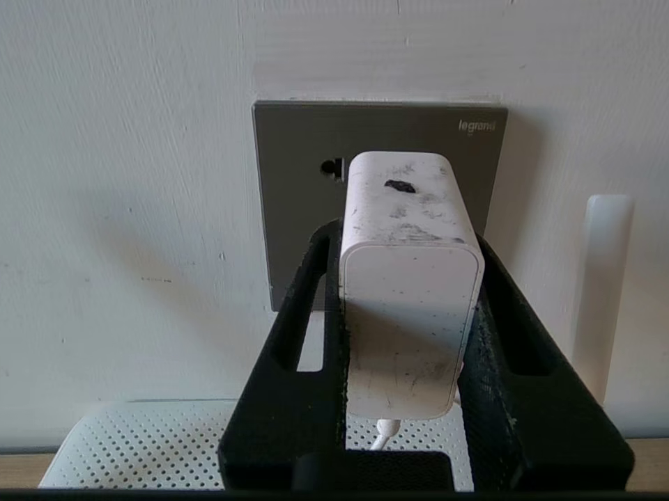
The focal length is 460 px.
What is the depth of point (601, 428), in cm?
6.9
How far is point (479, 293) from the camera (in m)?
0.098
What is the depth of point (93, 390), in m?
0.229
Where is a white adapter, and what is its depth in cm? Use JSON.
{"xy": [411, 261], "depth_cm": 9.2}
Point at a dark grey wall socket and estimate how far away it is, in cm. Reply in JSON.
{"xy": [312, 134], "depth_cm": 16.0}
